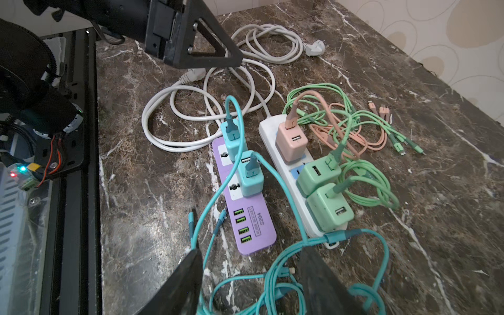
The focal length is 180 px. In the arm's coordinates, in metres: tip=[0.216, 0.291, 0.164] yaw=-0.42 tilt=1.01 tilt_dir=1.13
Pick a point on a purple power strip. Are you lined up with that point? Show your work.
Purple power strip: at (258, 236)
Where the gripper would land if lowered vertically: (247, 264)
Gap right in the image: about 0.013 m
Gap up in the image: about 0.025 m
Image right, in the arm's axes = (cos(yaw), sin(yaw)) = (cos(-0.42), sin(-0.42)) = (0.913, -0.408)
Image up, in the arm's axes = (-sin(yaw), cos(yaw)) = (0.408, 0.913)
Move = gap right * image right + gap up * image up = 0.013 * (0.913, -0.408) + 0.025 * (0.408, 0.913) = (0.022, 0.018) m
Target = tip + move = (0.216, 0.291) + (0.022, 0.018) = (0.238, 0.309) m
Distance to move = sqrt(0.022^2 + 0.018^2) = 0.028 m
Lined up (within 0.02 m)? 0.028 >= 0.02, so no
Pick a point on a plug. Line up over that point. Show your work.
Plug: at (331, 212)
Where the gripper would land if lowered vertically: (247, 264)
Gap right in the image: about 0.087 m
Gap up in the image: about 0.041 m
Image right, in the arm's axes = (cos(yaw), sin(yaw)) = (cos(-0.42), sin(-0.42)) = (0.913, -0.408)
Image up, in the arm's axes = (-sin(yaw), cos(yaw)) = (0.408, 0.913)
Move = gap right * image right + gap up * image up = 0.087 * (0.913, -0.408) + 0.041 * (0.408, 0.913) = (0.096, 0.002) m
Target = tip + move = (0.216, 0.291) + (0.096, 0.002) = (0.312, 0.293) m
Distance to move = sqrt(0.096^2 + 0.002^2) = 0.096 m
Lined up before the move (within 0.02 m)? 0.096 >= 0.02, so no
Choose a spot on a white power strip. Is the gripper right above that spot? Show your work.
White power strip: at (289, 169)
Where the gripper would land if lowered vertically: (247, 264)
Gap right in the image: about 0.061 m
Gap up in the image: about 0.109 m
Image right, in the arm's axes = (cos(yaw), sin(yaw)) = (cos(-0.42), sin(-0.42)) = (0.913, -0.408)
Image up, in the arm's axes = (-sin(yaw), cos(yaw)) = (0.408, 0.913)
Move = gap right * image right + gap up * image up = 0.061 * (0.913, -0.408) + 0.109 * (0.408, 0.913) = (0.100, 0.075) m
Target = tip + move = (0.216, 0.291) + (0.100, 0.075) = (0.316, 0.366) m
Distance to move = sqrt(0.100^2 + 0.075^2) = 0.125 m
Lined up (within 0.02 m)? 0.125 >= 0.02, so no
